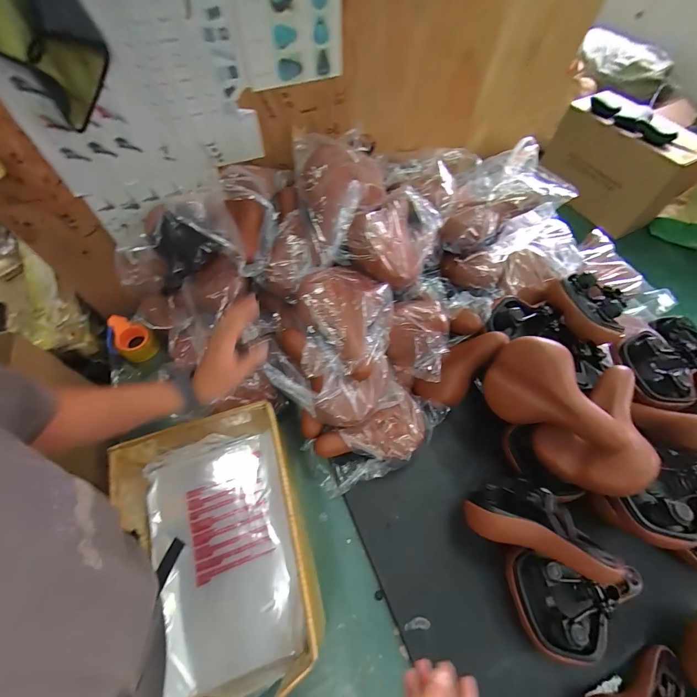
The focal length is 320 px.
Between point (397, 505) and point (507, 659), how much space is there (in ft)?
1.042

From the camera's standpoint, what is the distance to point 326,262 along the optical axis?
671mm

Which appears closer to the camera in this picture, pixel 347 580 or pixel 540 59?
pixel 347 580

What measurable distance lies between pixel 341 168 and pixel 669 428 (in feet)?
2.671

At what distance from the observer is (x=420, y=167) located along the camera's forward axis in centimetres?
80.7

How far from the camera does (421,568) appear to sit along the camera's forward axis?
2.177ft

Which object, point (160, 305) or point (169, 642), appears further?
point (160, 305)

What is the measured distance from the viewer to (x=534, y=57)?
867mm

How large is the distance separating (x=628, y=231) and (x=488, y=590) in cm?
256.9

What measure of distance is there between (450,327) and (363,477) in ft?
1.331

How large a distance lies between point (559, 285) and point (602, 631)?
684 mm

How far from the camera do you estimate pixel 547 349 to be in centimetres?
61.7

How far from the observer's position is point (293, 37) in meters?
0.603

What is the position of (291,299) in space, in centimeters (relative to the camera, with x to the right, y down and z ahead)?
(-13.0, -11.1, 73.1)

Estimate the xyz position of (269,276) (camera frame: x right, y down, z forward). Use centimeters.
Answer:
(-17.1, -15.6, 69.7)

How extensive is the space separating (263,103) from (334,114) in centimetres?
15.5

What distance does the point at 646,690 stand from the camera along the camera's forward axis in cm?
55.3

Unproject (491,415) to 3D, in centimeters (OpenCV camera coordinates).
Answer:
(35.1, 16.5, 79.0)

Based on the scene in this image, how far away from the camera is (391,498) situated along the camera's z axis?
0.731 m

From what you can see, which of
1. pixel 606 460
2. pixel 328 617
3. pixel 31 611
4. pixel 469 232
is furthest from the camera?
pixel 469 232

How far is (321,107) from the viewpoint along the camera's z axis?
72.1cm

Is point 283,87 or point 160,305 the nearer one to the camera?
point 283,87

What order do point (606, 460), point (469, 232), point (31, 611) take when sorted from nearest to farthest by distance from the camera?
point (31, 611) → point (606, 460) → point (469, 232)
